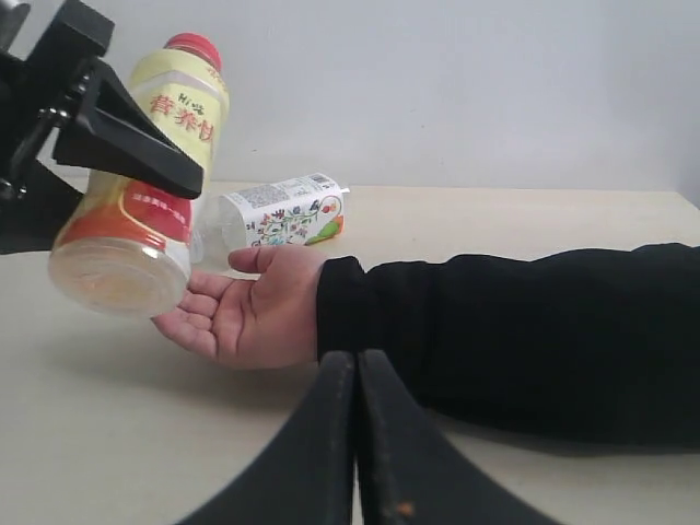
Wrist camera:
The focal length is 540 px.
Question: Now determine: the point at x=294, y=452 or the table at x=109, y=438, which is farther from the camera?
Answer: the table at x=109, y=438

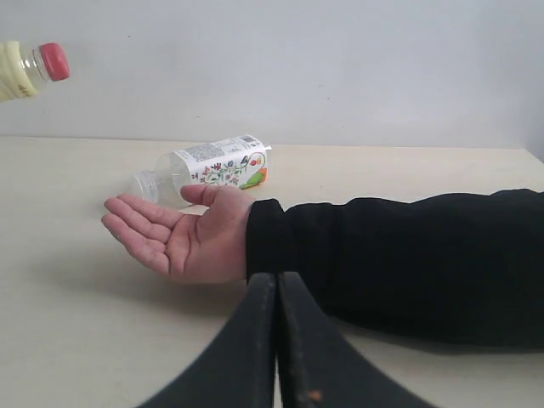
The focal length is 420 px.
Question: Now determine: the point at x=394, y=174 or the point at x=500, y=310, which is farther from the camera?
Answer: the point at x=394, y=174

